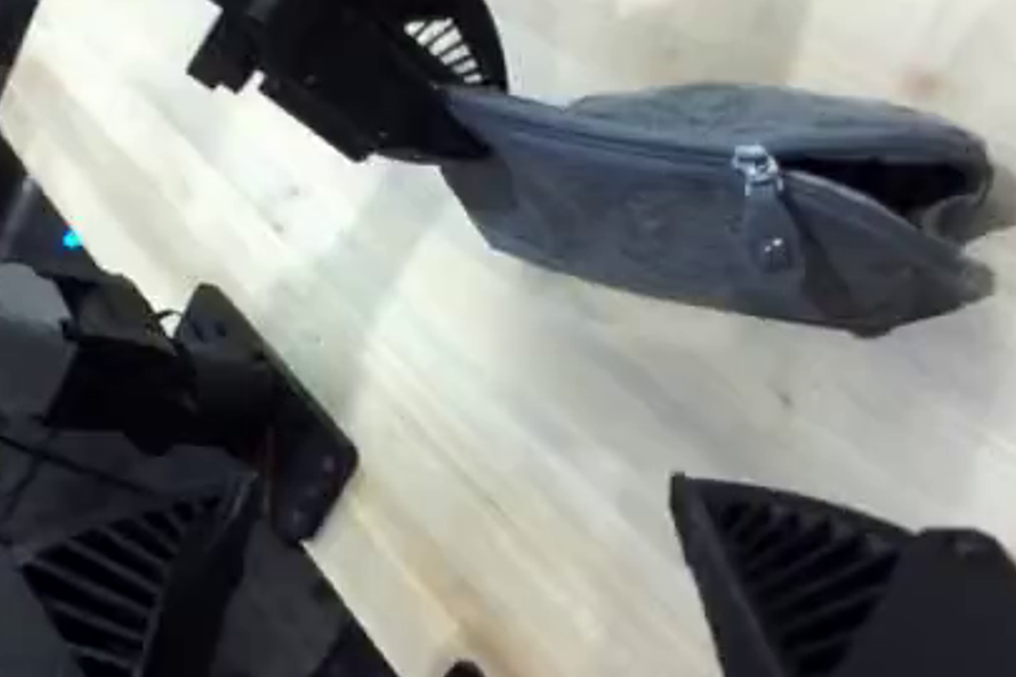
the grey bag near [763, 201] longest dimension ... 19.3 cm
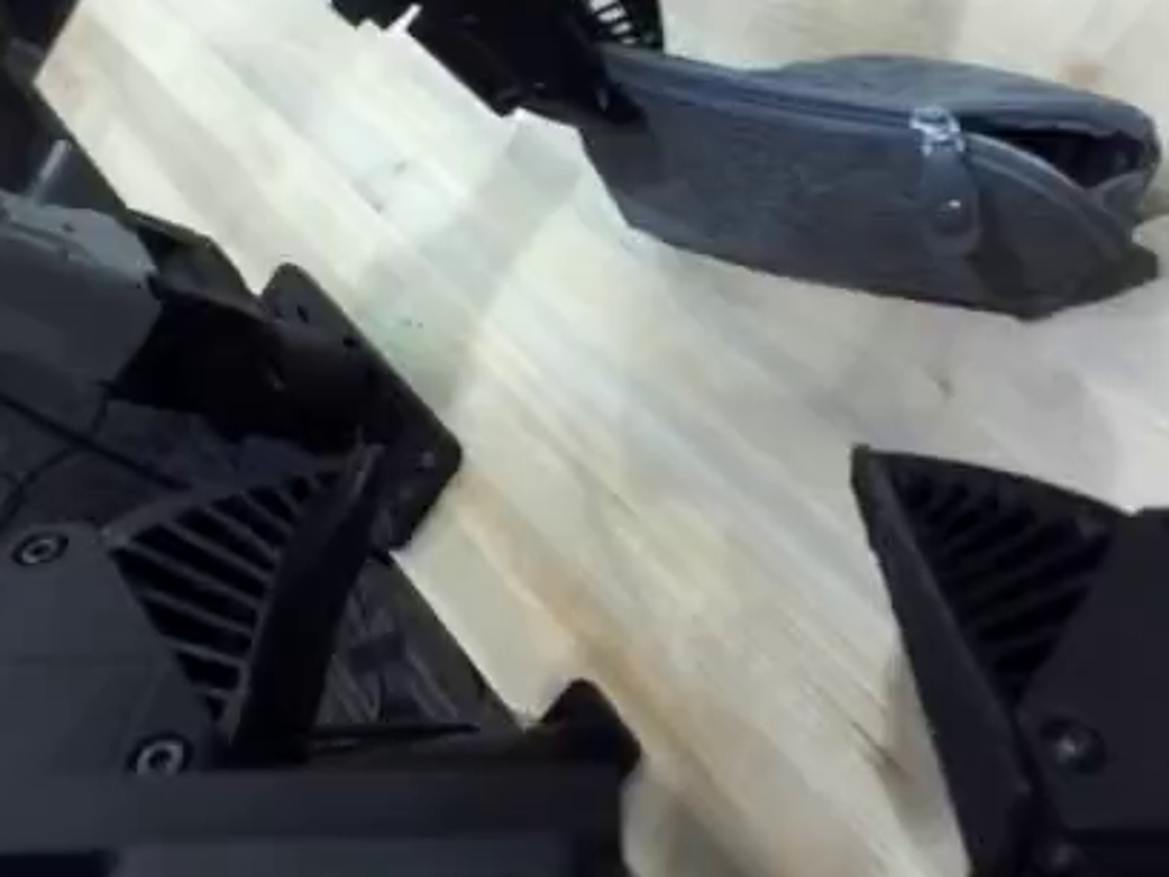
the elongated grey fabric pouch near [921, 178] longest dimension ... 20.9 cm
